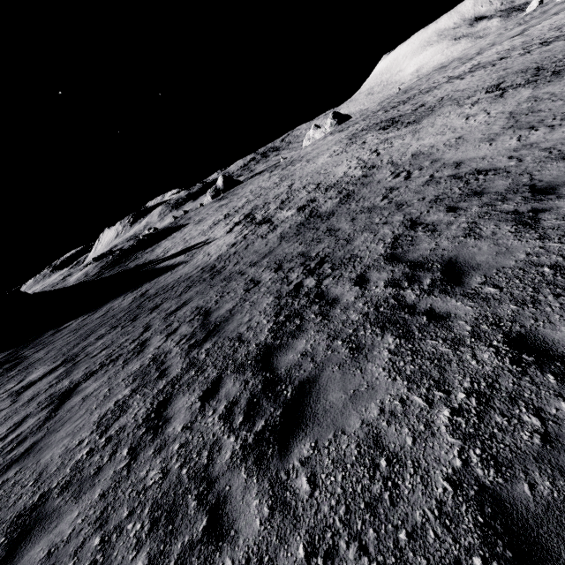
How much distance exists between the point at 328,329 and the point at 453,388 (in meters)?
2.46

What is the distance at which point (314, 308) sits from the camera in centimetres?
654

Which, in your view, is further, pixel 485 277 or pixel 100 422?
pixel 100 422

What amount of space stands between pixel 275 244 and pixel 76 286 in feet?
118

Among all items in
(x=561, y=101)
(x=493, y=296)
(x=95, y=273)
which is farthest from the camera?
(x=95, y=273)

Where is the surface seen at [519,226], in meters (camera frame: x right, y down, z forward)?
(5.06, -1.20, 6.03)

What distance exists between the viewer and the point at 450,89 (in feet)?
114

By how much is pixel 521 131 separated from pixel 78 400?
18231 millimetres

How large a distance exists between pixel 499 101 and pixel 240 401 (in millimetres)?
23987

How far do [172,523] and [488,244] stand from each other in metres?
7.14

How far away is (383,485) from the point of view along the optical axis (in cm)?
273

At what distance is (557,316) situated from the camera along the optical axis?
12.1 feet

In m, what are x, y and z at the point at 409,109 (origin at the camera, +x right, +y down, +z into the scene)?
(17.03, -23.20, 37.97)

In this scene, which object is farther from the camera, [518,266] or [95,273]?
[95,273]

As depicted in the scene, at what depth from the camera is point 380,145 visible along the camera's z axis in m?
25.7

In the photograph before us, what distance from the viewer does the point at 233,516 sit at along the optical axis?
9.91 ft

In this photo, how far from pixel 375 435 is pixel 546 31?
57503mm

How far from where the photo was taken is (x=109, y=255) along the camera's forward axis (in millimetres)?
56156

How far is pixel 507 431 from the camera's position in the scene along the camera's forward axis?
274 cm

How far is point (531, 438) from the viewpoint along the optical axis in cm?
261

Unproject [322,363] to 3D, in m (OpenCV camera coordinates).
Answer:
(0.67, 1.34, 4.70)

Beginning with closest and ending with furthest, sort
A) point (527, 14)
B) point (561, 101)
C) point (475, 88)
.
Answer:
point (561, 101) → point (475, 88) → point (527, 14)
